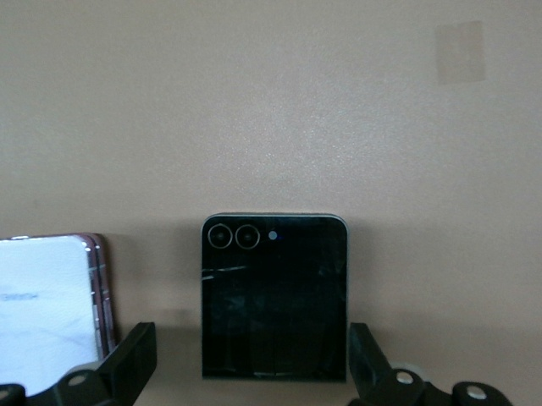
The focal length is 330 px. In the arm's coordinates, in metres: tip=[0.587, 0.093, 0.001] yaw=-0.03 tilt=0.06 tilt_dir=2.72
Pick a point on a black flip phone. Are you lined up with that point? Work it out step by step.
Black flip phone: at (274, 297)
Spot straight below the gripper: (253, 330)
Error right in the picture ≈ 0.011 m
Error up in the picture ≈ 0.018 m
Picture right, in the arm's axes = (cos(yaw), sin(yaw)) = (cos(-0.03), sin(-0.03)) = (1.000, -0.030)
Picture up, in the arm's axes = (-sin(yaw), cos(yaw)) = (0.030, 1.000)
Move = error right · picture right + error up · picture up = 0.011 · (1.000, -0.030) + 0.018 · (0.030, 1.000) = (0.012, 0.018) m
Target = tip + move = (0.587, 0.093) + (0.012, 0.018) = (0.599, 0.111) m
Distance to move = √(0.012² + 0.018²) = 0.022 m
Lined up (within 0.02 m)? 0.022 ≥ 0.02, so no
